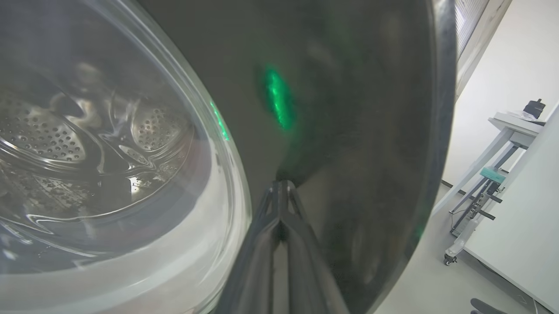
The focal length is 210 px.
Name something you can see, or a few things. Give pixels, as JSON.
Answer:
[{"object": "door", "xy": [349, 108]}]

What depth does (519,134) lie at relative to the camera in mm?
1425
